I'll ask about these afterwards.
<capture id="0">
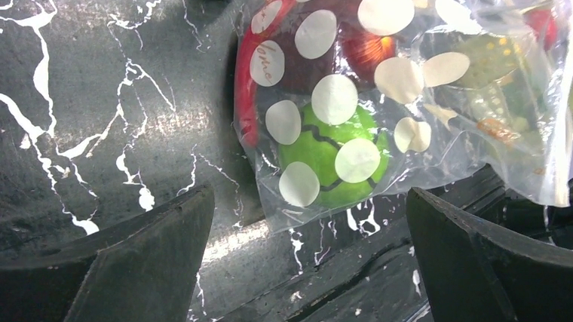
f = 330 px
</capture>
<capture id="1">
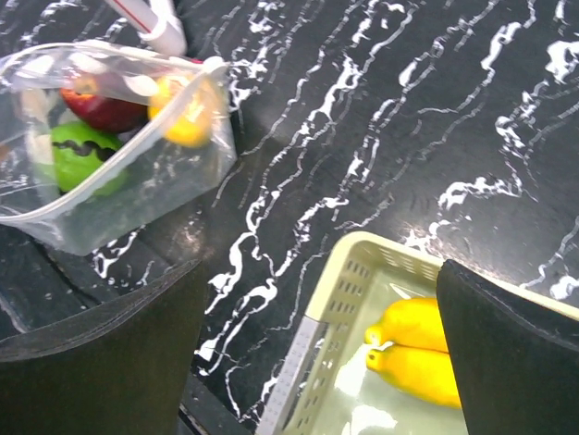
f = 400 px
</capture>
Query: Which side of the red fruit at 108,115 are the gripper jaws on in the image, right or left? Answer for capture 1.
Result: right
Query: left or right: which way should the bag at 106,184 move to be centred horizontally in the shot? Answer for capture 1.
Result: right
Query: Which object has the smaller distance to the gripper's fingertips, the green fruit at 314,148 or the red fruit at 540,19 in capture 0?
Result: green fruit
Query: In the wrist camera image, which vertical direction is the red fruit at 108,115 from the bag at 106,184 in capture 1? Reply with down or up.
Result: up
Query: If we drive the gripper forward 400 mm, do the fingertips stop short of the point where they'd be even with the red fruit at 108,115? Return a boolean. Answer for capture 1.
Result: False
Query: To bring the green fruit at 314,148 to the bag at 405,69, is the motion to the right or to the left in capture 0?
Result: right
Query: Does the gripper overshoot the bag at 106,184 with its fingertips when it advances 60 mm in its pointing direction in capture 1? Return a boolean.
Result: False
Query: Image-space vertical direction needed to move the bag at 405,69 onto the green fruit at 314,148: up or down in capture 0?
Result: down
